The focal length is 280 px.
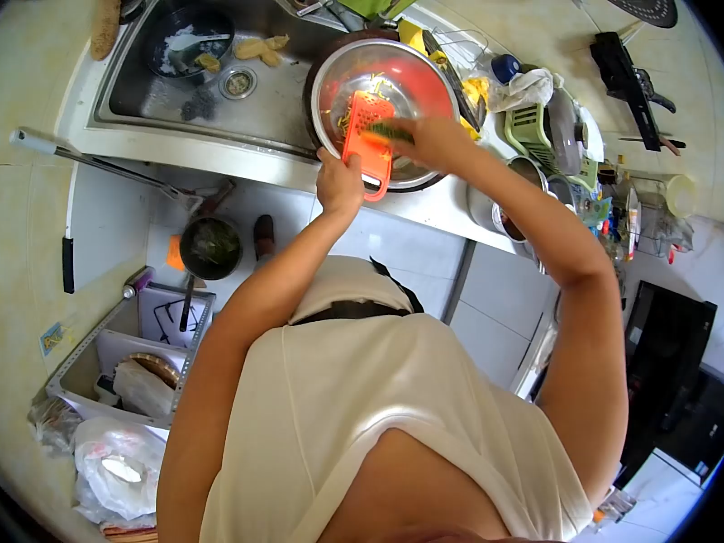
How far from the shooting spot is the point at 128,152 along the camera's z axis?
0.363m

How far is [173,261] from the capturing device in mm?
1089

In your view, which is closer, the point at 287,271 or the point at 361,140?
the point at 287,271

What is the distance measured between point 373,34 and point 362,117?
0.757 ft

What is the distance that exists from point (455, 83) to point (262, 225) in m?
1.012

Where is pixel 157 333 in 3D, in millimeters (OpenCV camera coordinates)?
(-966, 311, 1041)

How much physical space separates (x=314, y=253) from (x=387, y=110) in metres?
0.337

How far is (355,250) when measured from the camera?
4.645 feet

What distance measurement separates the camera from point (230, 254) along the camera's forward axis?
109.2cm

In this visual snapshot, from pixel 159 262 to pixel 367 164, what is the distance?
120.6cm

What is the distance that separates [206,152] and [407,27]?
510 mm

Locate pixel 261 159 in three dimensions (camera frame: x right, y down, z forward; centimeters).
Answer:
(-19.5, -21.9, 48.8)

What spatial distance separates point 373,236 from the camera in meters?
1.407

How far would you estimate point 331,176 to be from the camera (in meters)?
0.377

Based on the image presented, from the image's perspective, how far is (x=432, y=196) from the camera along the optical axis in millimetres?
636

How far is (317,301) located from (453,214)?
47.0cm

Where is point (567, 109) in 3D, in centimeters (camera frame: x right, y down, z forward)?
(55.3, -41.2, 48.4)

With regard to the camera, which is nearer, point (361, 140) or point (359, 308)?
point (359, 308)

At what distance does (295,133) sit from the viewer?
677 millimetres

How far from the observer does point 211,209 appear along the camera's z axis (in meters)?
1.050
